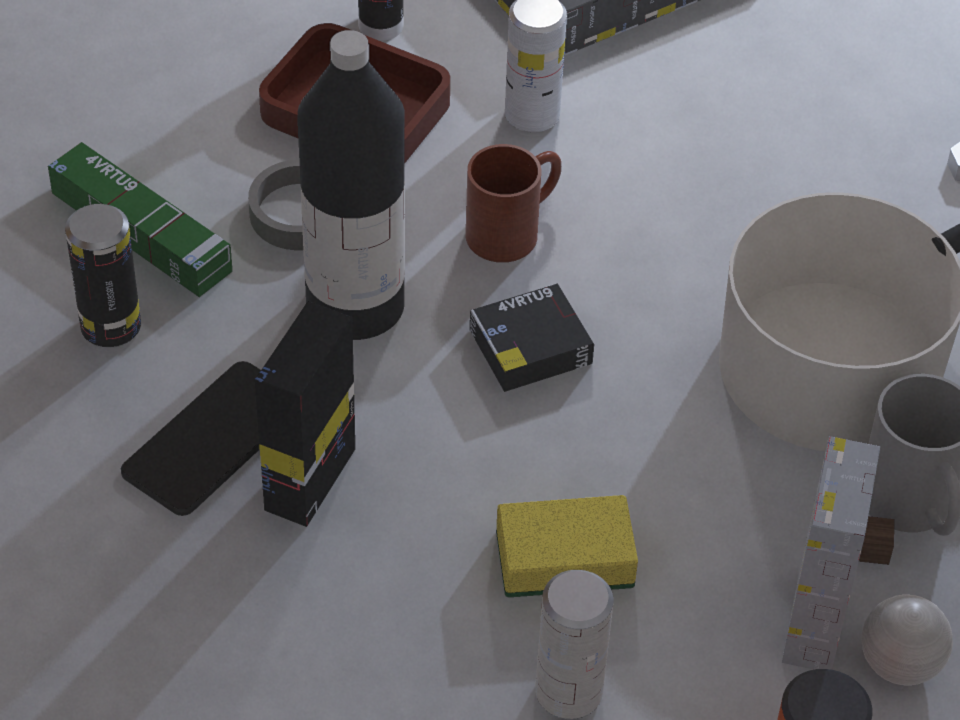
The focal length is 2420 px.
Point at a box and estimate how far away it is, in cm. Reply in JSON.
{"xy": [531, 337], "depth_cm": 209.9}
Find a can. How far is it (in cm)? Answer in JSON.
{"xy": [535, 64], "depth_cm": 223.0}
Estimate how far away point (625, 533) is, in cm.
195.5
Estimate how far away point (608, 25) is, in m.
2.38
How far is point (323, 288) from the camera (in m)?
2.09
